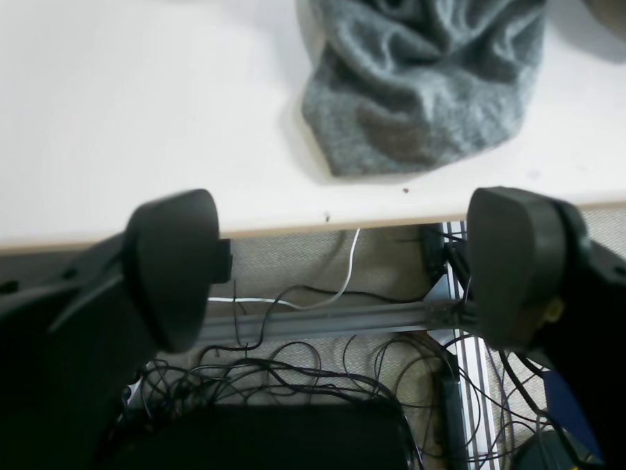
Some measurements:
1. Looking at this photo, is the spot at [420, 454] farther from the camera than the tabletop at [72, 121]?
yes
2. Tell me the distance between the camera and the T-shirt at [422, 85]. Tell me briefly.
Close to 135mm.
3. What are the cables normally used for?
Carrying power or data
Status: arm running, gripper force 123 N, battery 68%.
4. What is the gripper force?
The gripper force is 123 N.
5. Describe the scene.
A crumpled grey cloth lies near the edge of a white tabletop, between two dark gripper fingers. Beyond the edge, a tangle of mostly black cables and a metal frame can be seen above a greyish floor.
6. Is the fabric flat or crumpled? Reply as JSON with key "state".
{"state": "crumpled"}
